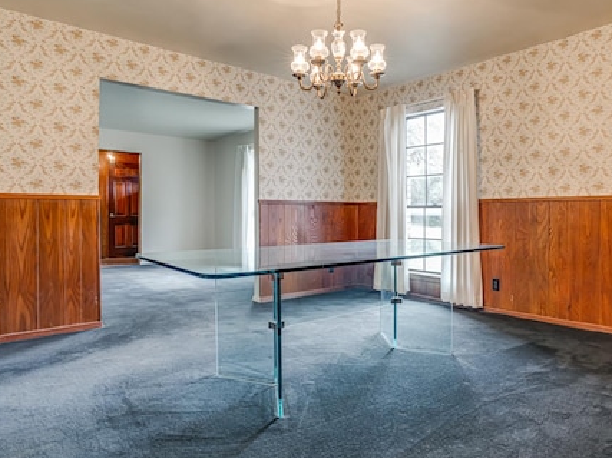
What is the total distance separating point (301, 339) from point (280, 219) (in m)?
1.83

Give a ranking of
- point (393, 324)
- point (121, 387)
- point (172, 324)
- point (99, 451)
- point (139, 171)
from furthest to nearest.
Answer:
point (139, 171), point (172, 324), point (393, 324), point (121, 387), point (99, 451)

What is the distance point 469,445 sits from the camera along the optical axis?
1.84 meters

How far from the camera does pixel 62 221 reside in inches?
151

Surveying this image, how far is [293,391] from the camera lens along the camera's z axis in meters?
2.51

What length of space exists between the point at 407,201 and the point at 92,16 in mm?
3310

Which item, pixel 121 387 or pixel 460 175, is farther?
pixel 460 175

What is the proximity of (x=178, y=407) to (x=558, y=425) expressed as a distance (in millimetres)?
1790

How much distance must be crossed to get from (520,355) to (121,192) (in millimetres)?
7700

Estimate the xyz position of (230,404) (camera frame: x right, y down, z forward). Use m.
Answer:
(-0.37, 0.87, 2.39)

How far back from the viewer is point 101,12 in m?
3.42

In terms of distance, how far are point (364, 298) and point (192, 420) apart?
116 inches

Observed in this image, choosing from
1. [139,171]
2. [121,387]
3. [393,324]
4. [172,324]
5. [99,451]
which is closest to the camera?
[99,451]

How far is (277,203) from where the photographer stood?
16.4ft

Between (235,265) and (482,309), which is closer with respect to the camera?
(235,265)

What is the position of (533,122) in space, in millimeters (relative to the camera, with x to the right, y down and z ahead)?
(2018, -945, 3781)

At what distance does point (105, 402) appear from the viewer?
97.3 inches

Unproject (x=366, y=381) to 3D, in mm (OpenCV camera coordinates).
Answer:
(350, 858, 2593)

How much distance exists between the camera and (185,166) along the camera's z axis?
30.4ft

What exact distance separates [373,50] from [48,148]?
2643mm

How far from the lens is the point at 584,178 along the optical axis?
3.48 metres

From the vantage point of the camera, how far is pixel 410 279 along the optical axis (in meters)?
4.98
